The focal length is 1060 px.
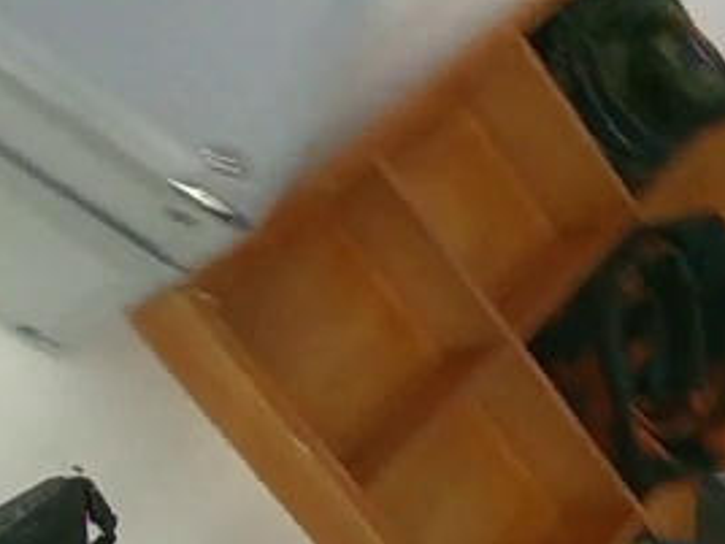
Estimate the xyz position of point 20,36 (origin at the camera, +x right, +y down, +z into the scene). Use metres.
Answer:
(-0.059, -0.040, 0.191)

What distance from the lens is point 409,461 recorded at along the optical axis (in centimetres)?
38.8

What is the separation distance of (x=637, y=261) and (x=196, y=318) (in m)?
0.167

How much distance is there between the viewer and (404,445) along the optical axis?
0.358m

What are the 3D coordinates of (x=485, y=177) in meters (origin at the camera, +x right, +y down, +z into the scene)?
(0.050, -0.038, 0.435)

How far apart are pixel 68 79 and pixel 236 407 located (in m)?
0.163

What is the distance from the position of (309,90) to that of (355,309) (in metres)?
0.180

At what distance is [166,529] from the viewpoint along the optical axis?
34.2 centimetres

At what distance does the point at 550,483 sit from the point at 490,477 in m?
0.024

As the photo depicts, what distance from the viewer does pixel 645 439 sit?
361 mm

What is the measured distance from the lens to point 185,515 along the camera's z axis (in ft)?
1.136

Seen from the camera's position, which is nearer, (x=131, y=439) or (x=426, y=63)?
(x=131, y=439)

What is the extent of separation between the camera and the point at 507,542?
15.82 inches

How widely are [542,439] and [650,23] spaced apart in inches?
6.41

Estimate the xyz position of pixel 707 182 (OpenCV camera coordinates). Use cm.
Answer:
(15.6, -4.0, 47.7)

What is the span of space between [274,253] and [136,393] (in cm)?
7.1

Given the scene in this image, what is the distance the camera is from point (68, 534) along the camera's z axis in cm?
13.7

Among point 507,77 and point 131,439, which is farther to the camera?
point 507,77

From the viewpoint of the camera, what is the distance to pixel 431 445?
395mm

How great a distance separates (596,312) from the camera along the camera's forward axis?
374mm
